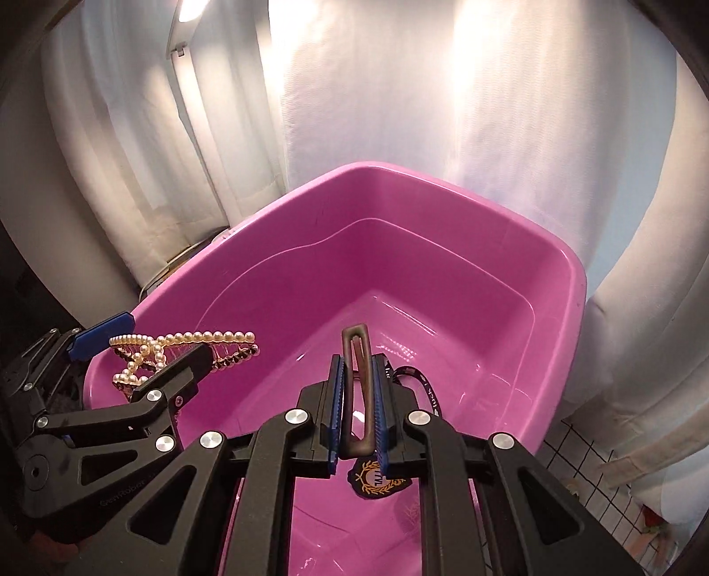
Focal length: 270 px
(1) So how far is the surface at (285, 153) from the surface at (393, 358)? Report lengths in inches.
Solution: Around 10.9 inches.
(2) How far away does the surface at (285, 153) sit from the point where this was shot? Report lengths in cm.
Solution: Around 27.8 centimeters.
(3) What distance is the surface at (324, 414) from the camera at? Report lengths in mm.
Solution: Around 82 millimeters.
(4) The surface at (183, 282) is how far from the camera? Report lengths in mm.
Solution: Around 187 millimeters.
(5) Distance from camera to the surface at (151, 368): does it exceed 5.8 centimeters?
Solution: Yes.
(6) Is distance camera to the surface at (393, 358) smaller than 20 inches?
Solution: Yes.
